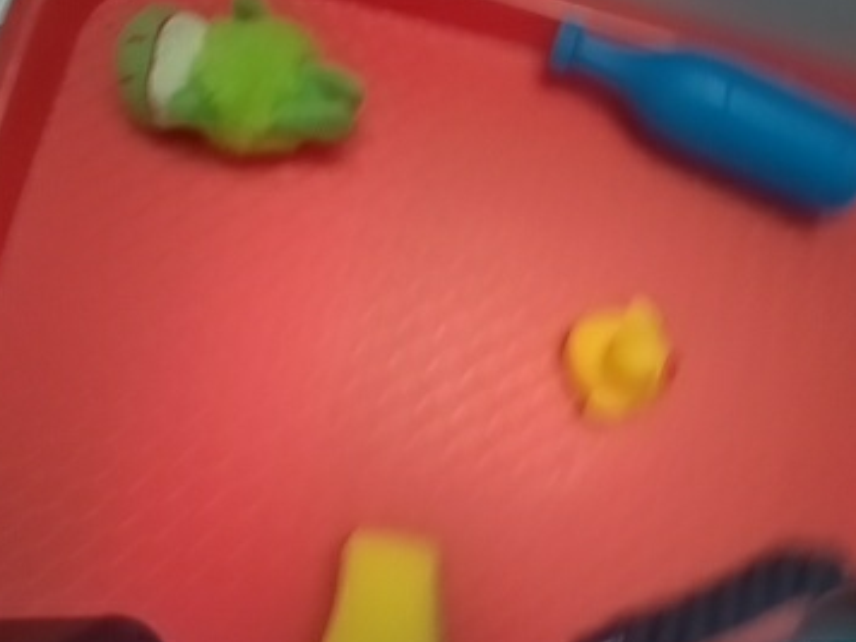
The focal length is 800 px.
Scanning the image like a line of English text, which would you come to first, the blue bottle seen at [720, 116] or the yellow sponge? The yellow sponge
A point further along the ray from the green animal past the rubber duck lies on which side of the rubber duck, left or right? Right
From the camera's angle, does the rubber duck head right if it's pushed at the green animal? No
If motion from the yellow sponge's position to the blue bottle seen at [720, 116]'s position continued one more equal step, would it end up to the left or right of the blue bottle seen at [720, 116]? Right
